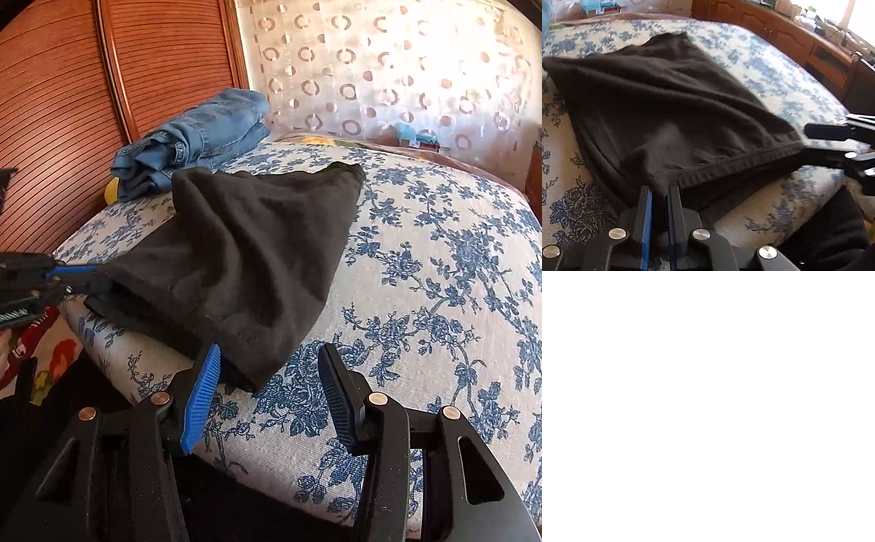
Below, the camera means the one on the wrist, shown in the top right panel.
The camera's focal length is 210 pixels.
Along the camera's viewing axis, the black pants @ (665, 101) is 19 centimeters out.
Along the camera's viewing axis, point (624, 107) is 18 centimeters out.
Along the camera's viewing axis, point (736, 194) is 16 centimeters out.
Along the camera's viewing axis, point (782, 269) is 6 centimeters out.
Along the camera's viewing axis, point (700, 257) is 7 centimeters out.
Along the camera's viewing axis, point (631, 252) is 6 centimeters out.
